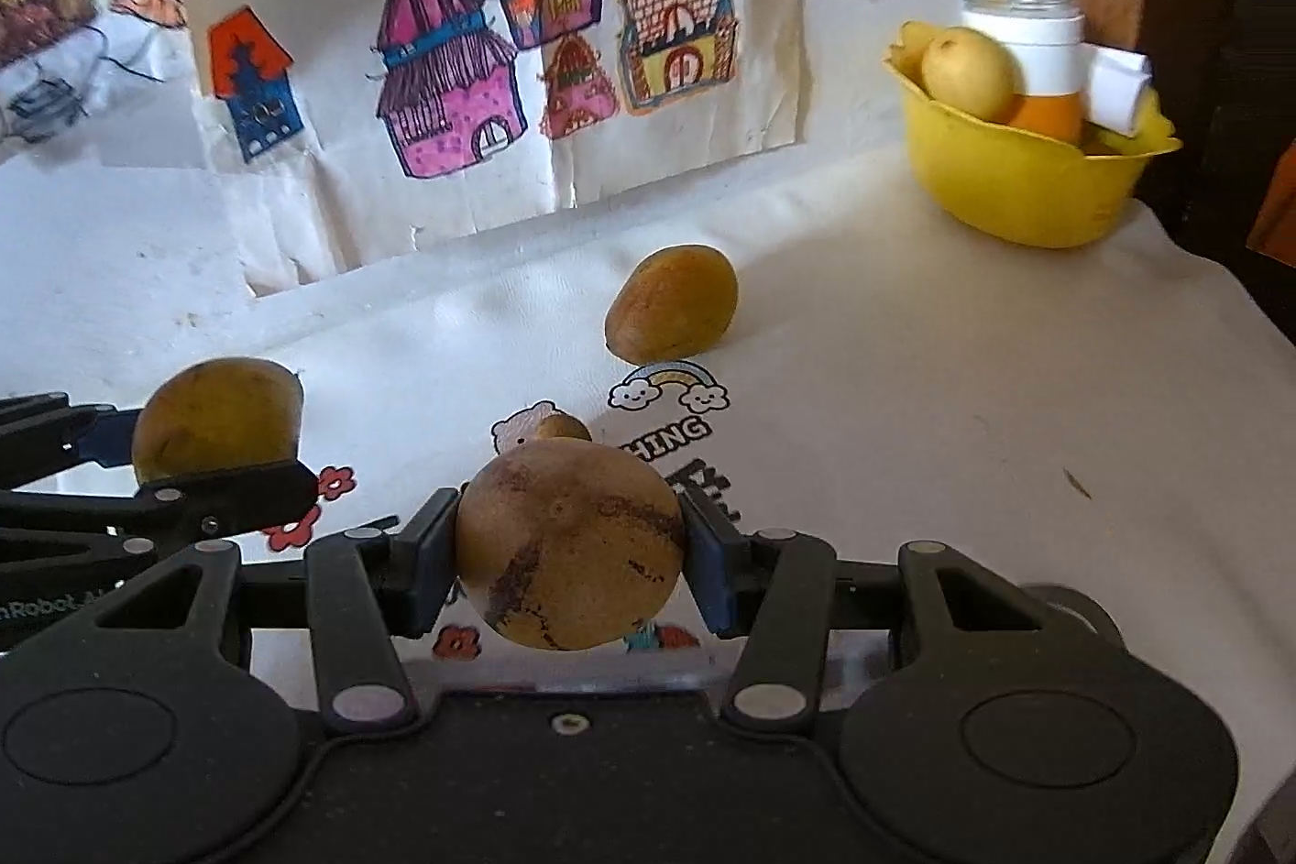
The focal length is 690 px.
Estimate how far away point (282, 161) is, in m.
0.34
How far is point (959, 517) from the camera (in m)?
0.26
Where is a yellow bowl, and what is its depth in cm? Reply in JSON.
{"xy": [1011, 187], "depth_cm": 34.0}
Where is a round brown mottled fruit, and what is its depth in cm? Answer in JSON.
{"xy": [570, 549], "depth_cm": 11.3}
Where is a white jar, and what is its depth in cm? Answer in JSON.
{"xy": [1030, 44], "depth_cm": 30.8}
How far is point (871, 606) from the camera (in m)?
0.09
